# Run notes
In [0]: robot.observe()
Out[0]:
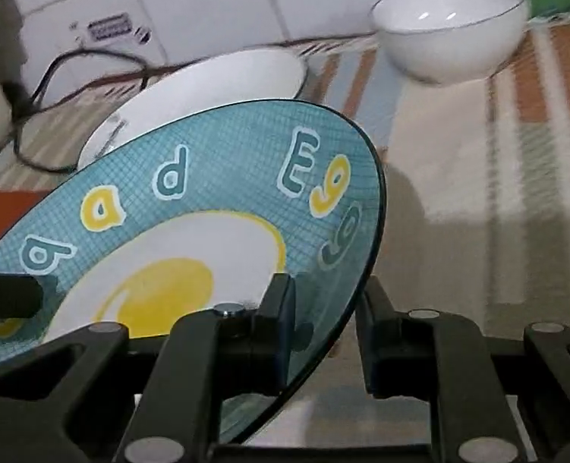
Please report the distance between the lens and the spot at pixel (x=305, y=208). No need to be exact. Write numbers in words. Twenty centimetres
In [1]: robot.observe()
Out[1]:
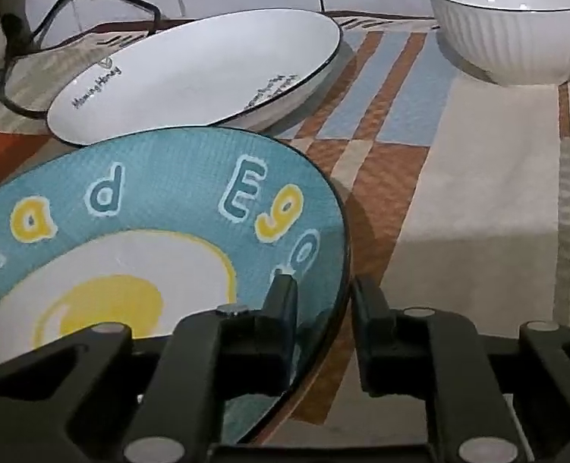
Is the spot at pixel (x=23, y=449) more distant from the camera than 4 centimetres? Yes
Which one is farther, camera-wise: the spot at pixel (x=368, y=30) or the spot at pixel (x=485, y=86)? The spot at pixel (x=368, y=30)
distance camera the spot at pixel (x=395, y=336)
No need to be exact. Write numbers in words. Ten centimetres
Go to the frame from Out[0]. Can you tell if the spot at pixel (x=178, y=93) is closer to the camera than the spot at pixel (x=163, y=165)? No
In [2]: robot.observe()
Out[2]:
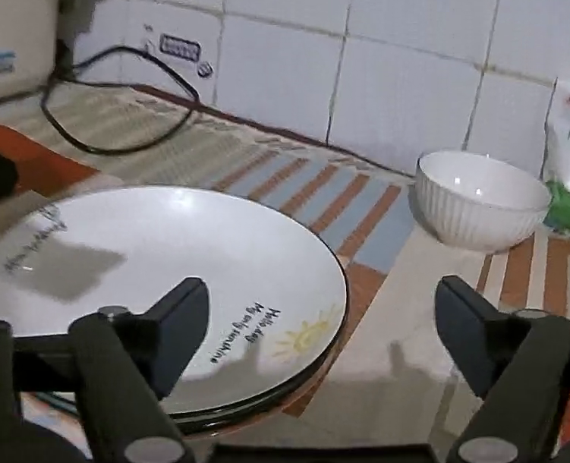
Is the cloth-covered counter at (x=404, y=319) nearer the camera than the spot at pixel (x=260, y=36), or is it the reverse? The cloth-covered counter at (x=404, y=319)
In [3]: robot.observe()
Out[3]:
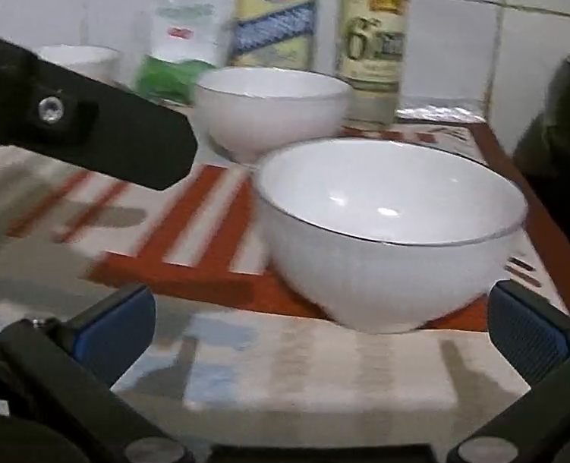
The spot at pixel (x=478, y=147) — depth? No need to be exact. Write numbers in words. Fifty centimetres
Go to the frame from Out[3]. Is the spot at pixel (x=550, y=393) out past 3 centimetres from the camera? Yes
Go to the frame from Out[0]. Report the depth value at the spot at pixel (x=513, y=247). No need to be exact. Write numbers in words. Twenty-six centimetres
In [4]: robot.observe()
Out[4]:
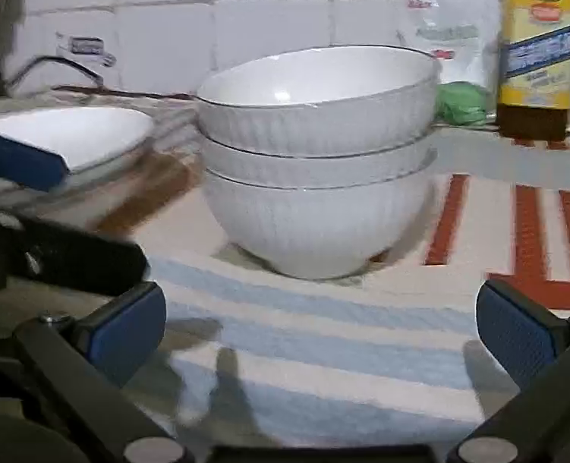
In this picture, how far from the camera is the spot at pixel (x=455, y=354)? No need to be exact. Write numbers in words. Twenty-two centimetres
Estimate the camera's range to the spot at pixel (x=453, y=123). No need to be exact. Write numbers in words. Fifty-four centimetres
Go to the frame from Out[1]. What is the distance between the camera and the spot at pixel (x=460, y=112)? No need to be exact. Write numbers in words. Thirty centimetres
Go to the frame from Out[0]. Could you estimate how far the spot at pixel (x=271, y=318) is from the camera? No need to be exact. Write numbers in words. Eleven centimetres
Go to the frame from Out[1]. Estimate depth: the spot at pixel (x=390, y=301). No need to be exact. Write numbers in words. Twenty centimetres
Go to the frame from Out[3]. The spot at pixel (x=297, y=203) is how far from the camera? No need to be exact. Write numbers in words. Twenty-seven centimetres
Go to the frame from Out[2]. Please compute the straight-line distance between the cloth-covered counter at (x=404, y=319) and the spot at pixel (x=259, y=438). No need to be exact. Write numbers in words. Fourteen centimetres
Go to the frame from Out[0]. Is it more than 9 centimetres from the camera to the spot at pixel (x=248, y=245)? Yes
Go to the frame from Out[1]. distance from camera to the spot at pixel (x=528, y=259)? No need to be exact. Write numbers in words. Twenty centimetres
